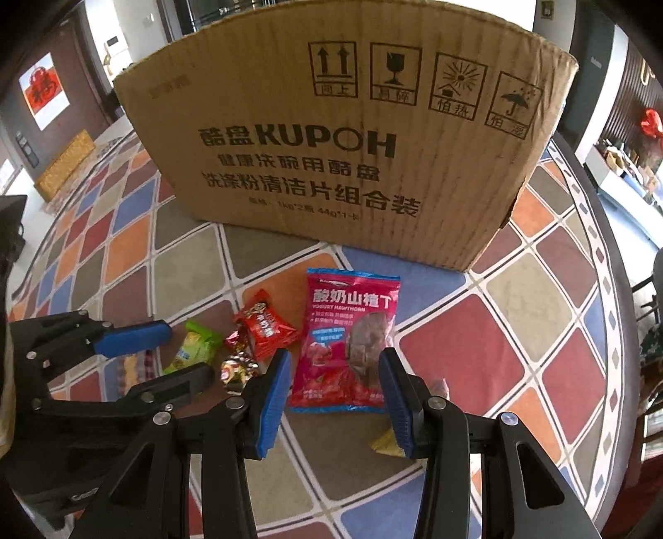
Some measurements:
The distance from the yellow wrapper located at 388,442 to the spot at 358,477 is thirty-three millimetres.
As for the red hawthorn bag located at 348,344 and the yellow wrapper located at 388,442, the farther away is the red hawthorn bag.
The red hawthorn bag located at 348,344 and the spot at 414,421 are sixty-four millimetres apart.
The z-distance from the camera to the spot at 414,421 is sixty-nine millimetres.
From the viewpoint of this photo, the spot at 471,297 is one hundred fifty-two millimetres away.
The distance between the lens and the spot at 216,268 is one hundred seventy-five millimetres.
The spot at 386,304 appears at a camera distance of one hundred forty millimetres.
